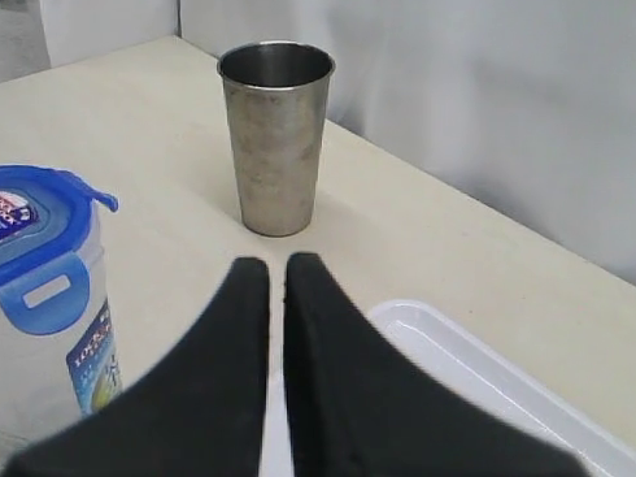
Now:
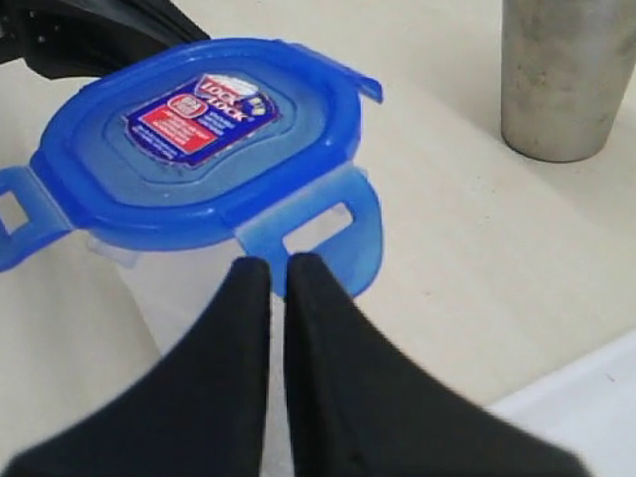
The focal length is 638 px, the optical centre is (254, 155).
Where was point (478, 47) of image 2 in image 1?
[228, 153]
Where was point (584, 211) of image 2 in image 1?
hidden
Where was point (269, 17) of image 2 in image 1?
[62, 131]
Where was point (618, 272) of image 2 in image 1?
hidden
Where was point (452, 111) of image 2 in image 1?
[208, 203]
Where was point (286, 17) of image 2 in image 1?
[77, 131]
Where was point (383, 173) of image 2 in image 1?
[154, 255]
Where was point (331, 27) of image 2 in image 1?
[115, 139]
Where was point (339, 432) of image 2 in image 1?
on the gripper
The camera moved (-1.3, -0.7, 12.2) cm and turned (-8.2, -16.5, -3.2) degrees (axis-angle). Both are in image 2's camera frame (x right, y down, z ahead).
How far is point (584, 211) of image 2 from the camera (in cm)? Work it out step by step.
In image 1: hidden, so can't triangulate
Estimated depth ≈ 36.0 cm
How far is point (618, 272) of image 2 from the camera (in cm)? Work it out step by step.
In image 1: hidden, so can't triangulate
Estimated depth ≈ 32.6 cm
